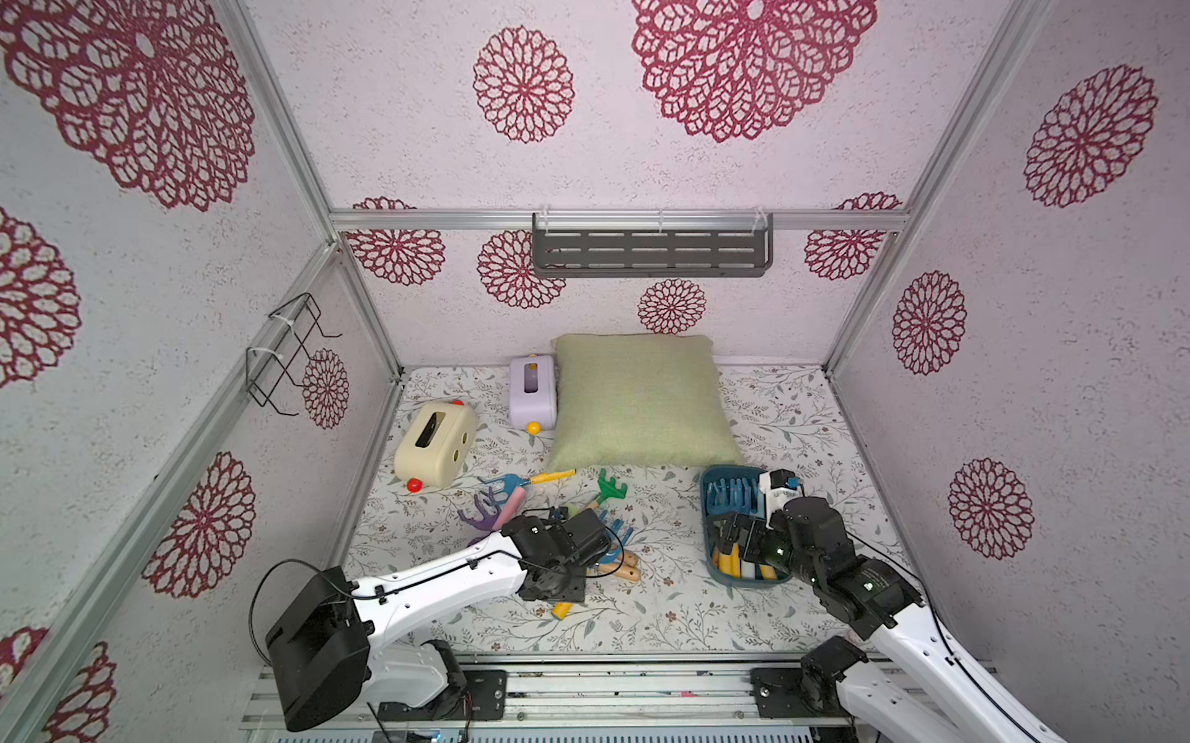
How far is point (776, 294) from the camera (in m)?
1.13
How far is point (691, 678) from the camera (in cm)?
78.5
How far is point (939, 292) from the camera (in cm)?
90.4
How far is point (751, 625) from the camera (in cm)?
82.8
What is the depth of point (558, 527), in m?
0.64
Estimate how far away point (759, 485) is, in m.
0.73
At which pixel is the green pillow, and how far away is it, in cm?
(629, 400), 99.2 cm
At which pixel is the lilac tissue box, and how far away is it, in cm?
(533, 376), 108.5 cm
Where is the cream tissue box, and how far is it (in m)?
(436, 446), 0.959 m
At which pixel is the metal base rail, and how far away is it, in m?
(683, 698), 0.767 m
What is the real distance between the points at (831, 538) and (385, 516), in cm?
83.5
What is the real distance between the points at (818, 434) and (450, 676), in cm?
92.6
